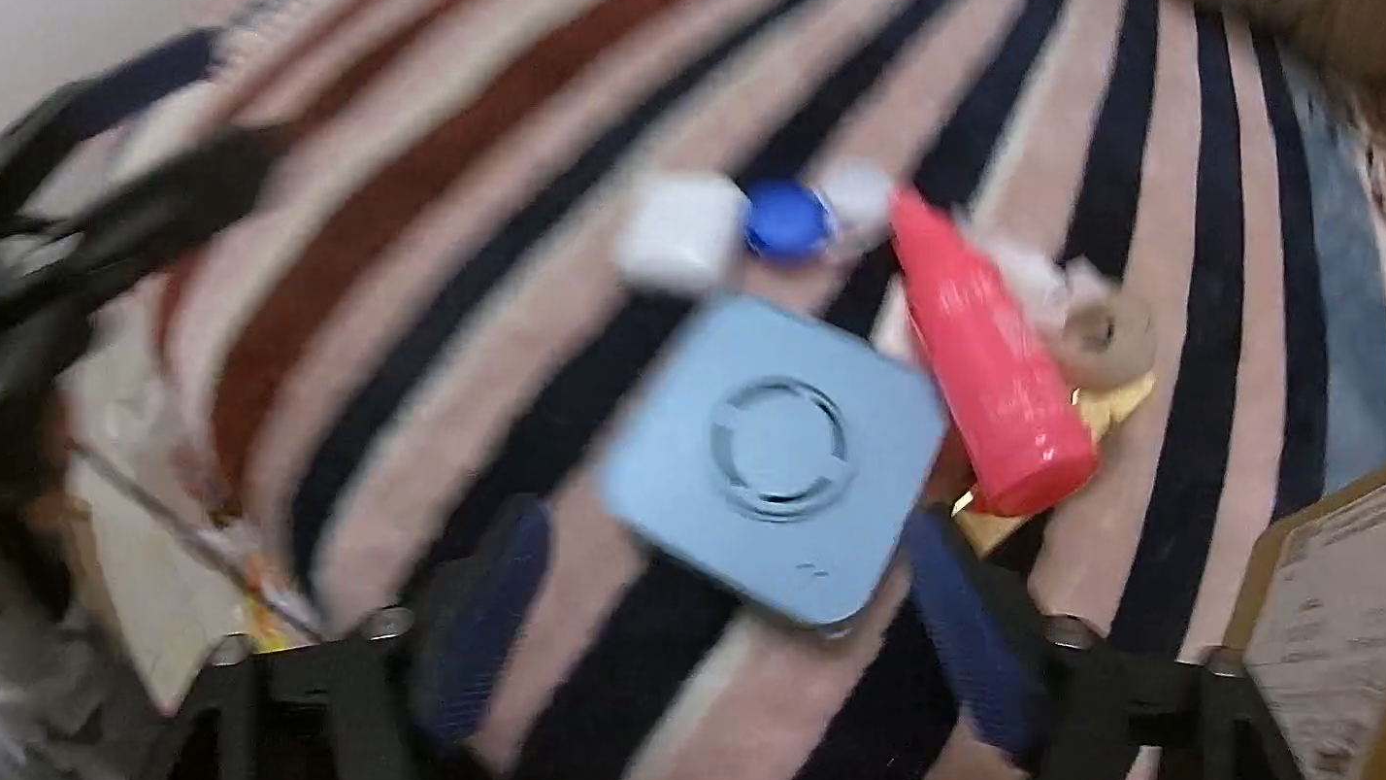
Question: Jaw opening for the blue cap @ [785, 220]? Report lengths in cm.
Answer: 3.4 centimetres

Question: Depth-wise, the blue cap @ [785, 220] or the blue square box @ [774, 444]: which comes first?
Answer: the blue square box

Question: Say how far the striped bed @ [531, 99] is from the blue square box @ [774, 444]. Report lengths in cm.
Answer: 23.0 centimetres

Question: Estimate depth: the striped bed @ [531, 99]. Report lengths in cm.
Answer: 28.2 centimetres

